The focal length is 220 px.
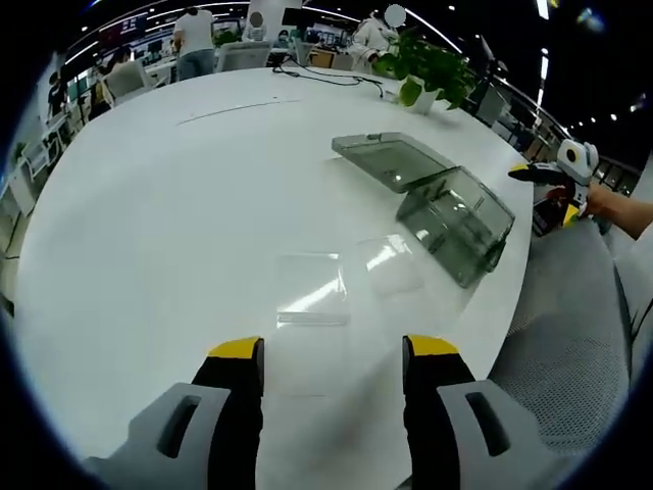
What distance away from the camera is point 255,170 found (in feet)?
0.758

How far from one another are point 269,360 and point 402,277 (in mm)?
130

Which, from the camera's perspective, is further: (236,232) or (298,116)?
(298,116)

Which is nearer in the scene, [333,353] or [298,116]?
[333,353]

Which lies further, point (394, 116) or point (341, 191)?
point (394, 116)

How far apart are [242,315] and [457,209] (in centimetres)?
29.9

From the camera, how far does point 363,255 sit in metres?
0.190

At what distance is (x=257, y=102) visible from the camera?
0.382 metres

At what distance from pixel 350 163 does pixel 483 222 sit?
22.0cm

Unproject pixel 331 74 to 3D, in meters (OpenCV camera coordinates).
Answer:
(-0.002, -0.802, 0.783)

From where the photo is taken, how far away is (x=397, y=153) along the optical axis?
284 millimetres

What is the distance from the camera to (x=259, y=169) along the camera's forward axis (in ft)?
0.767

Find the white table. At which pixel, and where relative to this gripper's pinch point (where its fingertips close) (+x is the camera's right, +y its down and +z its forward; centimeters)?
(154, 204), offset (-19.6, -10.1, 5.7)

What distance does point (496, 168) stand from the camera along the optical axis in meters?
0.498

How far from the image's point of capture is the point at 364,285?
0.565ft

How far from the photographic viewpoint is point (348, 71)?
3.131 ft

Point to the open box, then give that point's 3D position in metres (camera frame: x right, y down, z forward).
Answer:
[456,218], at (0.172, -0.034, 0.259)

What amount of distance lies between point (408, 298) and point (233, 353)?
0.471ft

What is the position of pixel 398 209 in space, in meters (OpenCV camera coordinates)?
(0.071, -0.037, 0.220)
